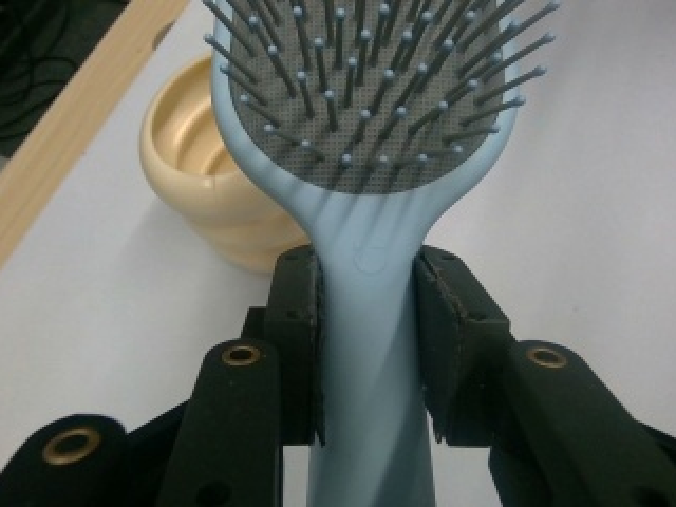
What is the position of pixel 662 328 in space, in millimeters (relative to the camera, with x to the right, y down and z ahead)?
(168, 39, 240)

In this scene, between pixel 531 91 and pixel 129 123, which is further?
pixel 129 123

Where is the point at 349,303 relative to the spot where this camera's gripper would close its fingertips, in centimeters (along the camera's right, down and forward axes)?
(-0.4, 0.2, -2.5)

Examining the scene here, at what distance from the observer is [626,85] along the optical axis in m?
0.298

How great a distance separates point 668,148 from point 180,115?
11.23 inches

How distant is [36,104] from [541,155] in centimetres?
168.0

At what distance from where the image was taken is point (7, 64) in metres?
1.575

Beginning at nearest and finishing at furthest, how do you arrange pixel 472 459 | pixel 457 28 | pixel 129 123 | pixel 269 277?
pixel 457 28, pixel 472 459, pixel 269 277, pixel 129 123

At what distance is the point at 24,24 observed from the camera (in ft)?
5.405

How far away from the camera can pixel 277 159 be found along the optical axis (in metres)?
0.088

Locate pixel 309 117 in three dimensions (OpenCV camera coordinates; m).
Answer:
(-0.005, -0.026, 0.086)

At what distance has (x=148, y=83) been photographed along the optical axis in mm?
382

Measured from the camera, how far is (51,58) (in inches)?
60.87

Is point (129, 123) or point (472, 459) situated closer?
point (472, 459)

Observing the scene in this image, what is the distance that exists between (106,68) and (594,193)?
0.431 m

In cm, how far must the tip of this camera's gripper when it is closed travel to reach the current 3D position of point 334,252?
2.6

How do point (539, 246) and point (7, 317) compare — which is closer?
point (539, 246)

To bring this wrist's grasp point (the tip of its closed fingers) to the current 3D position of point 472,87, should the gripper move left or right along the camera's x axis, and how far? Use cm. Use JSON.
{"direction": "right", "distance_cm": 1.8}

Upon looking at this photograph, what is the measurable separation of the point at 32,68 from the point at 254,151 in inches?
74.55

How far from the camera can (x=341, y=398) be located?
85 mm

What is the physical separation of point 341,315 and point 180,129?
204mm

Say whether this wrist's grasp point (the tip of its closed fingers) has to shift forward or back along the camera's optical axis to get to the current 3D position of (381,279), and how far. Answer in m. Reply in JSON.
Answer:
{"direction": "back", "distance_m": 0.024}

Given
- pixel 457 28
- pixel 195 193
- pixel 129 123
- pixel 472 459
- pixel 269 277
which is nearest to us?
pixel 457 28

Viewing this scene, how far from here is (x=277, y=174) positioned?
89 mm

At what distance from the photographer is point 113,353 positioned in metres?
0.291

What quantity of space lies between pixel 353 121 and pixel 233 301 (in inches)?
8.71

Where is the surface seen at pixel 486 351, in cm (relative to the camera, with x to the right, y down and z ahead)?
(2.3, 1.5, 7.1)
